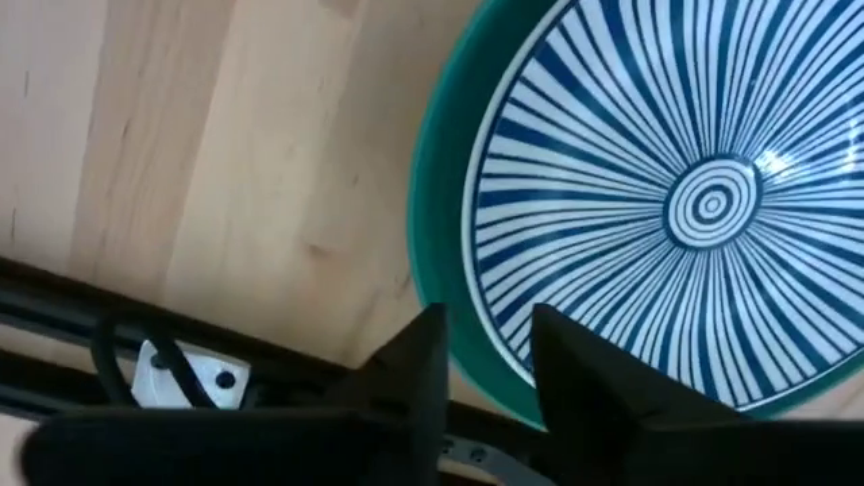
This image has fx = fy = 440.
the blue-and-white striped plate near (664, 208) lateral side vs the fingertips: Right.
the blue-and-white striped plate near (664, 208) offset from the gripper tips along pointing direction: 9.1 cm.
